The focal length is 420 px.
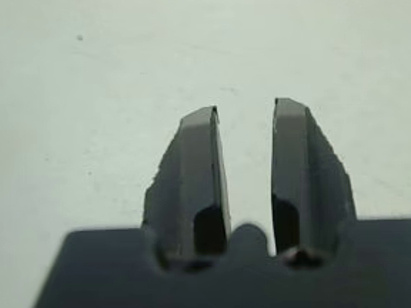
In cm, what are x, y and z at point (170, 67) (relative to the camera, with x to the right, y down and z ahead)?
(-2.1, -5.2, 25.8)

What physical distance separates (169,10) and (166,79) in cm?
7.5

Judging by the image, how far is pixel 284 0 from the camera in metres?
0.328

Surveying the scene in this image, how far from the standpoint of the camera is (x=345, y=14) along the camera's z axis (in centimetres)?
32.5

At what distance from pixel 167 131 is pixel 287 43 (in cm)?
12.0

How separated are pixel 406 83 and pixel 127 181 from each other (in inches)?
7.72

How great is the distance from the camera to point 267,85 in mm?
257

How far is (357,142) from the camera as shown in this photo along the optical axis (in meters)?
0.232

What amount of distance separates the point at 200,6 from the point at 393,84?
149 millimetres

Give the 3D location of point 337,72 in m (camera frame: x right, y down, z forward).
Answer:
(0.088, -0.055, 0.274)

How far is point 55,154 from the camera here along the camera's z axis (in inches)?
8.12

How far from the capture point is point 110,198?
0.632 feet

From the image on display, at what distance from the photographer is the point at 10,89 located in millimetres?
231

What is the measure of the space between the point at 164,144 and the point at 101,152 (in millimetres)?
30

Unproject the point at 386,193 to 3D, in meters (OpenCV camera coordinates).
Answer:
(0.093, 0.021, 0.210)

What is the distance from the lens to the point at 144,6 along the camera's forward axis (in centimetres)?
30.0

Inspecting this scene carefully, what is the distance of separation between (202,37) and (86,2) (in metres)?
0.082

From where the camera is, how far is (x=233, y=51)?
276 millimetres
